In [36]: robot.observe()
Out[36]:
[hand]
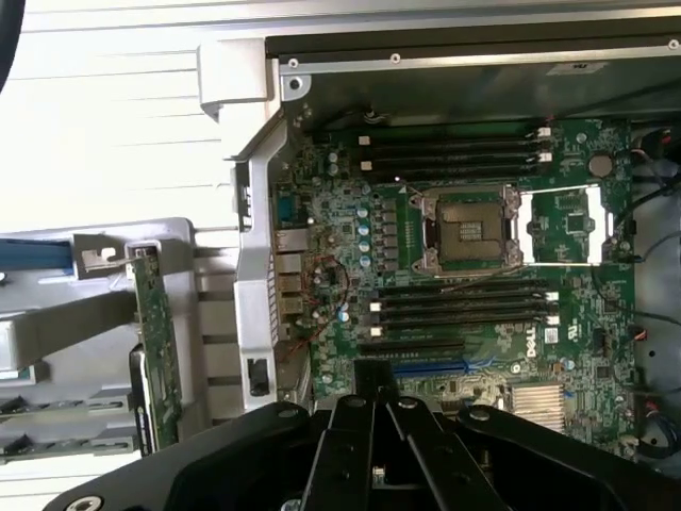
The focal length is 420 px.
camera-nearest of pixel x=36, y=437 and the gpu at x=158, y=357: The gpu at x=158, y=357
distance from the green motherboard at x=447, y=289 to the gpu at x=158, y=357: 24 cm
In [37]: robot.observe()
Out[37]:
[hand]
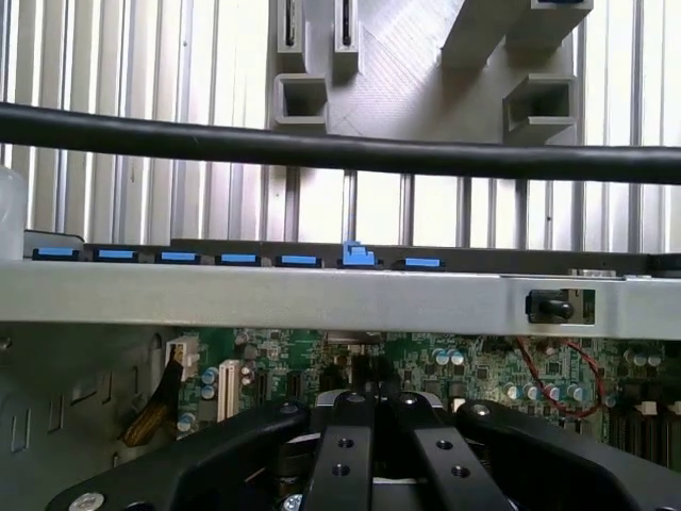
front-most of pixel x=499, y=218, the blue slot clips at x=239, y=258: The blue slot clips at x=239, y=258
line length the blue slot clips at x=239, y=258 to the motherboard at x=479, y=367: 19 cm
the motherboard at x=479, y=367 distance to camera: 26 cm
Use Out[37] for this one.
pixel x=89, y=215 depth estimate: 29 cm
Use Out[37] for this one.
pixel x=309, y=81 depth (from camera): 25 cm
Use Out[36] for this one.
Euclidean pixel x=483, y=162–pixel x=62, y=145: 37 cm
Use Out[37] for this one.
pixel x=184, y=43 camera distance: 29 cm
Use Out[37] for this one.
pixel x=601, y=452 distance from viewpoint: 9 cm
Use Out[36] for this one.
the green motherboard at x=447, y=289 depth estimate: 35 cm
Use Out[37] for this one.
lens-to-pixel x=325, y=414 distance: 11 cm
